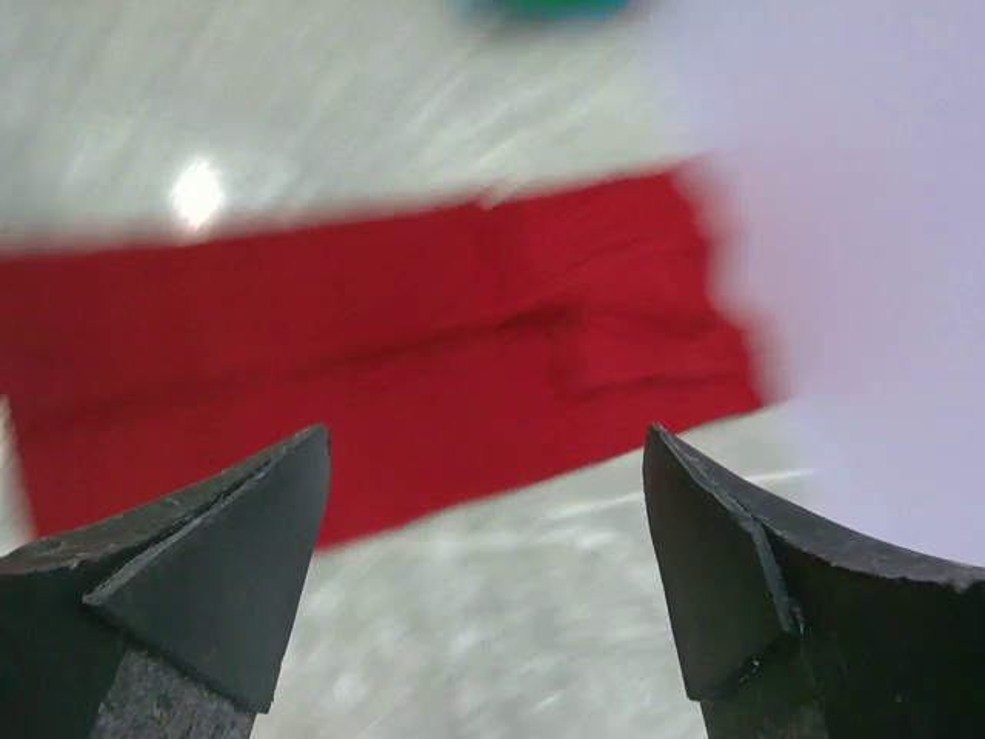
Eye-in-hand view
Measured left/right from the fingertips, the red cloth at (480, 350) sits 1.7 cm to the left.
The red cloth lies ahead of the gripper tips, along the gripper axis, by 25.1 cm.
